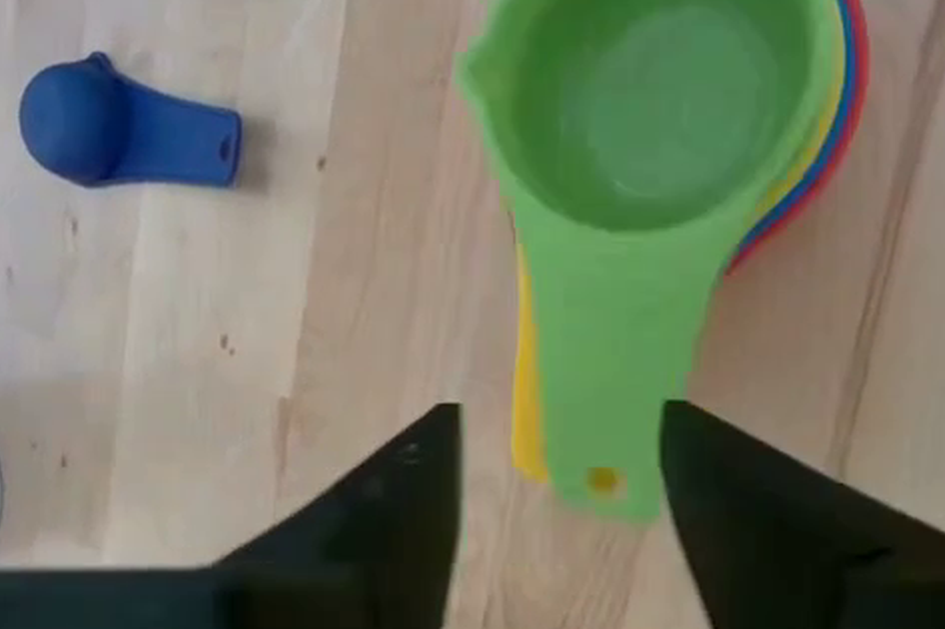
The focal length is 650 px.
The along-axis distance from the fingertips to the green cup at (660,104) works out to 6.1 cm.
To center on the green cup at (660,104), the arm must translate right.
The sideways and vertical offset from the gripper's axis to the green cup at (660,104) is 2.6 cm right and 5.2 cm up.
